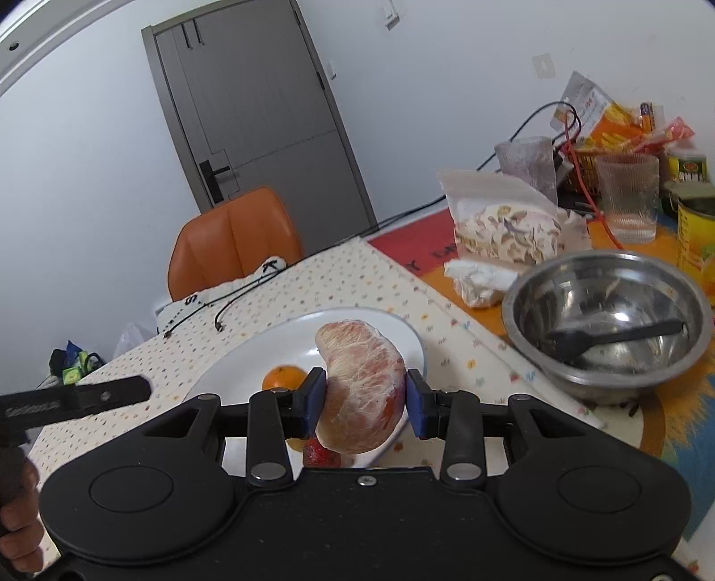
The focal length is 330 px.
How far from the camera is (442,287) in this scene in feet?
1.213

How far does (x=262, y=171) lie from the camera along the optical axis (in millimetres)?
1645

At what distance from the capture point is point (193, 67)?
130.2 centimetres

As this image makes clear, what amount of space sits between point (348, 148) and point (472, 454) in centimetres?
192.0

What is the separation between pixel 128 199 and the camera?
1.405 metres

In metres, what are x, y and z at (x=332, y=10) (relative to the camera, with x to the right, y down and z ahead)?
(-0.162, -1.314, 1.118)

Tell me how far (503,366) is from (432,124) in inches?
40.17

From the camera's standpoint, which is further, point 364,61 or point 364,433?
point 364,61

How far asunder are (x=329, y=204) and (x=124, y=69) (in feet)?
4.979

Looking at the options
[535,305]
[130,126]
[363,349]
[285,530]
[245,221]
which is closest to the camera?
[285,530]

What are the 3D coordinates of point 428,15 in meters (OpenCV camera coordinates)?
(0.178, -0.819, 0.712)

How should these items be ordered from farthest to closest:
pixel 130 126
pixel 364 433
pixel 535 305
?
1. pixel 130 126
2. pixel 535 305
3. pixel 364 433

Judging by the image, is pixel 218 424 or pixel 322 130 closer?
pixel 218 424

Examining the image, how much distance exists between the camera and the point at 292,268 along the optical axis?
24.32 inches

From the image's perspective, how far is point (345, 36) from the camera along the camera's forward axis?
1169 mm

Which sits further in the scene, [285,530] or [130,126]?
[130,126]

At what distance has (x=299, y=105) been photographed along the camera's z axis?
1598 millimetres

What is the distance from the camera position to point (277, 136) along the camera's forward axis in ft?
5.300

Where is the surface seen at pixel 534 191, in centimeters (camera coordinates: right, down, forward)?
(15.5, -9.6, 27.2)

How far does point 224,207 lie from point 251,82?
99.5 centimetres

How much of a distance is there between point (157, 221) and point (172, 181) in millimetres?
231

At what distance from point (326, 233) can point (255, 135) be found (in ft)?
2.278

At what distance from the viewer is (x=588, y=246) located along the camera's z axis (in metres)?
0.296
